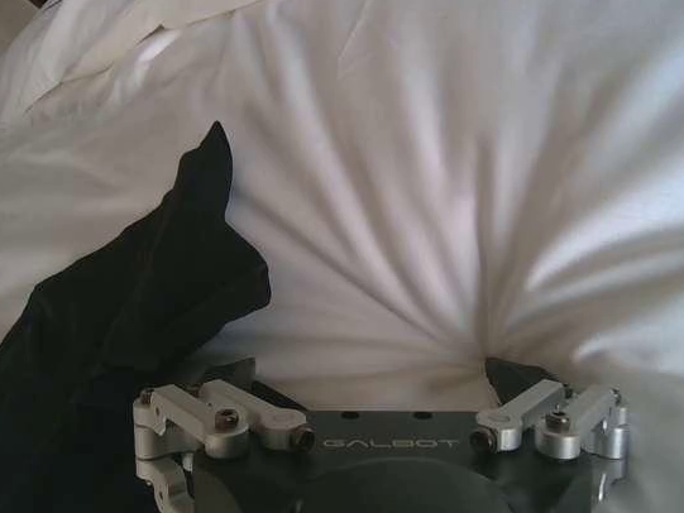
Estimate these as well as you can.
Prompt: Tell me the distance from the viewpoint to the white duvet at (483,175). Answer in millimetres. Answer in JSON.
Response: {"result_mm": 207}

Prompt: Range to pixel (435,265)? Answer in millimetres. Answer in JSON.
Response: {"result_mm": 205}

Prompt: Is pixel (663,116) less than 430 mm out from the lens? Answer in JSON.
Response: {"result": true}

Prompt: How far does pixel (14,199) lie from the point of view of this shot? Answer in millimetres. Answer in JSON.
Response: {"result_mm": 589}

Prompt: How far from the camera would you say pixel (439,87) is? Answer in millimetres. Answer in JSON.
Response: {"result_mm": 234}

